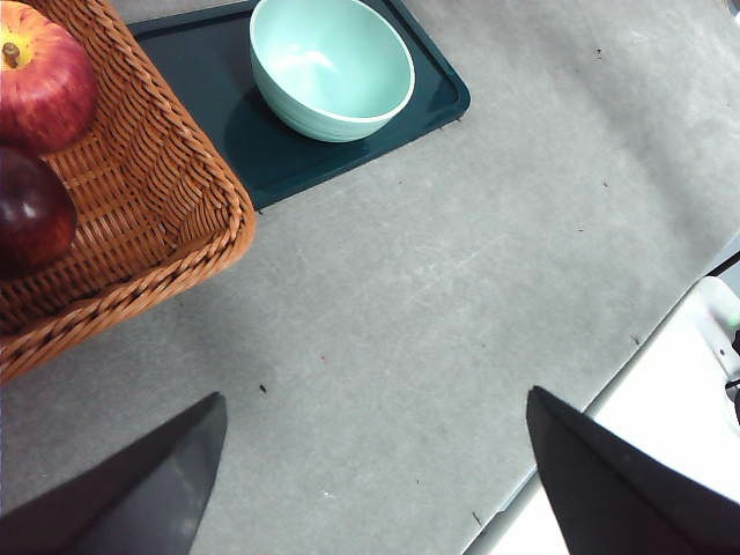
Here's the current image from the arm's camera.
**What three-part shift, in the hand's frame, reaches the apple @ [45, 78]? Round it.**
17 centimetres to the left, 7 centimetres up and 18 centimetres forward from the fingertips.

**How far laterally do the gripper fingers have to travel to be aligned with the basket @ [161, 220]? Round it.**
Roughly 13 centimetres to the left.

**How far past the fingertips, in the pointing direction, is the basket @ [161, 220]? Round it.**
21 centimetres along the approach axis.

